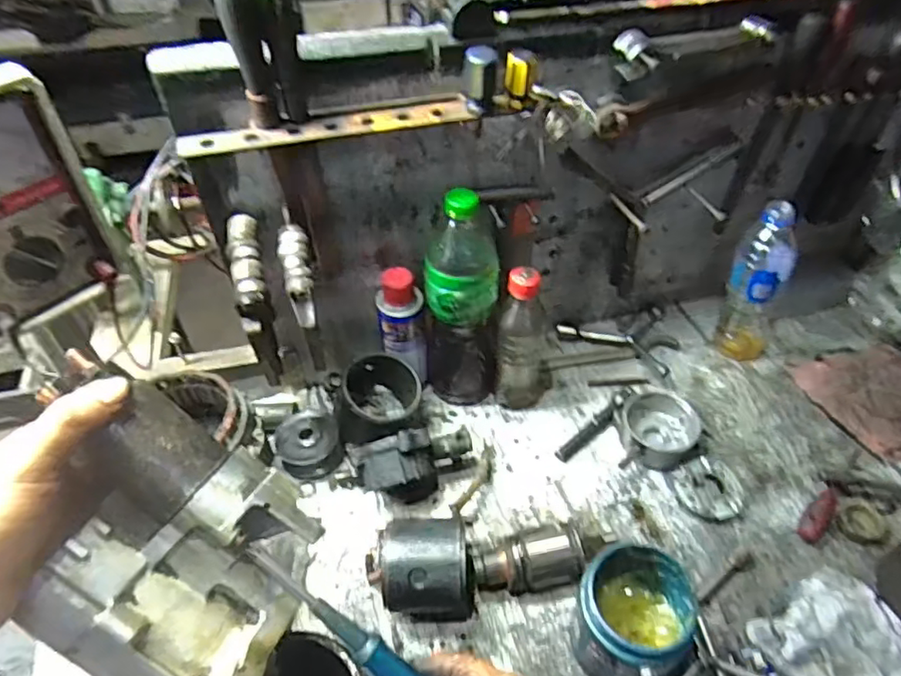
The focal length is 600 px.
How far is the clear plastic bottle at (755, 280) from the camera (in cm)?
73.0
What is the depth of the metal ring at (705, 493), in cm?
64.3
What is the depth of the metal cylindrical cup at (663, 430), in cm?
67.6
